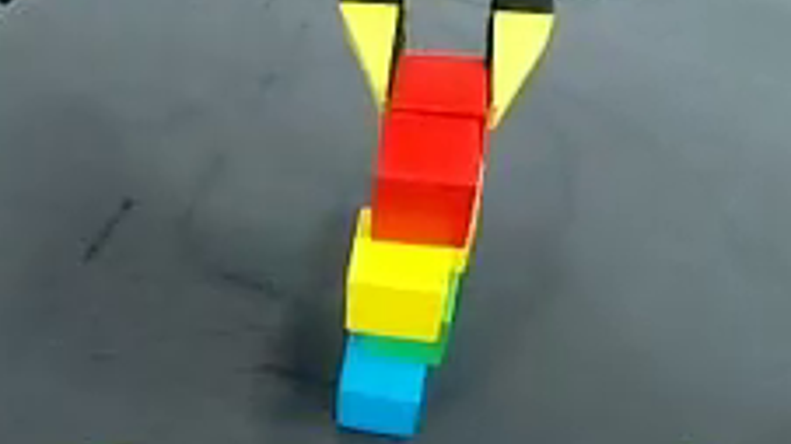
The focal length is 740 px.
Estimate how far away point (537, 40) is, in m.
0.249
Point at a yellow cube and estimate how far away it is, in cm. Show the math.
Pixel: (397, 284)
Edges: (350, 268), (450, 300)
Apparent span = √((450 - 350)² + (300 - 268)²) = 105 px
True span ≈ 3.2 cm
Distance = focal length · true span / apparent span = 740 · 3.2 / 105 = 22.6 cm
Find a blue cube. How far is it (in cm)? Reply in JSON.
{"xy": [383, 382], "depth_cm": 26.1}
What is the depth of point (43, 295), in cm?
30.5
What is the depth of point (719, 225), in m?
0.375
